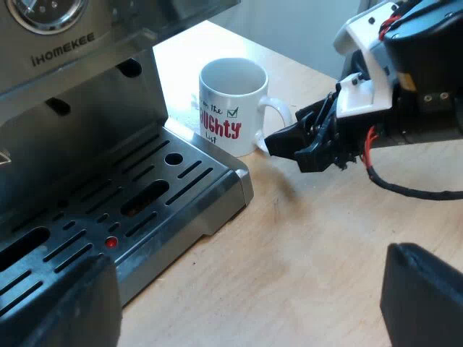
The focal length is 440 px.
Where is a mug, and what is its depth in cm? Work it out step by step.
Position in the image: (234, 83)
Edges: (246, 59), (246, 154)
Size in the image = 154 - 59 = 95 px
True size ≈ 11.4 cm
Distance = focal length · true size / size in the image = 440 · 11.4 / 95 = 52.8 cm
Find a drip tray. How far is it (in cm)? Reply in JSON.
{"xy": [140, 204], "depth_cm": 42.0}
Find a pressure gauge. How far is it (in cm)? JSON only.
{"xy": [45, 17], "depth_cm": 22.0}
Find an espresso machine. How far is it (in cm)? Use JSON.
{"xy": [100, 183], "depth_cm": 43.1}
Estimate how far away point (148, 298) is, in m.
0.41
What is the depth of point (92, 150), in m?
0.44
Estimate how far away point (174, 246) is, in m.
0.41
